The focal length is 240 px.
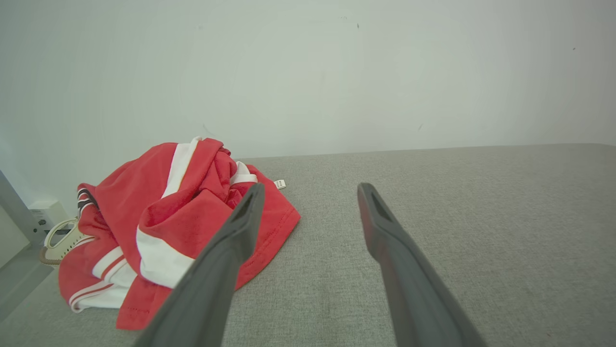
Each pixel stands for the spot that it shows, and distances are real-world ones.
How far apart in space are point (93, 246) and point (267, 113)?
17.37 inches

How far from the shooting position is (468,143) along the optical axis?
61.7 cm

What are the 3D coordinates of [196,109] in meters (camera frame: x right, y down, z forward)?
(-0.269, -0.141, 0.575)

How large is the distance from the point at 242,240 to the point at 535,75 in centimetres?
78.4

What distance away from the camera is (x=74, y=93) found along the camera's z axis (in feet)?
1.831

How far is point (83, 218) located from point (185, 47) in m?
0.446

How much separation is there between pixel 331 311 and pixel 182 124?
0.571 m

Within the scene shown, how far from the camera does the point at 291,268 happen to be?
0.701 feet

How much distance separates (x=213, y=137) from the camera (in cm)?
60.2

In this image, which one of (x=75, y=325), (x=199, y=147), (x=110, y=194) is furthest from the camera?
(x=199, y=147)

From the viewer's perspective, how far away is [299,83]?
551 millimetres

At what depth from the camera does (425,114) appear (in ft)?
1.918

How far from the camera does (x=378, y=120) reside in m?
0.589

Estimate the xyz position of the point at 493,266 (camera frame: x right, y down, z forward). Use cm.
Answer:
(16.5, 8.8, 20.0)

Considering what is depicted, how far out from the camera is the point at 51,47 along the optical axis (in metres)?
0.516

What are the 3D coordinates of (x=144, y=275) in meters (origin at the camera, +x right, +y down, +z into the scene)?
(-0.126, 0.085, 0.179)

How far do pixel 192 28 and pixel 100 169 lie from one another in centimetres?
46.7

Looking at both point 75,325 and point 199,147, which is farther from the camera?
point 199,147

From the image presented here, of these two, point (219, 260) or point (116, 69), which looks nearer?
point (219, 260)

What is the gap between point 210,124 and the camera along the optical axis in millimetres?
591

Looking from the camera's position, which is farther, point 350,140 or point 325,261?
point 350,140

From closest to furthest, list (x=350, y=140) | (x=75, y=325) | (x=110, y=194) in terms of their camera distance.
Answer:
(x=75, y=325), (x=110, y=194), (x=350, y=140)

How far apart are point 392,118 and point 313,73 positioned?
0.224 meters
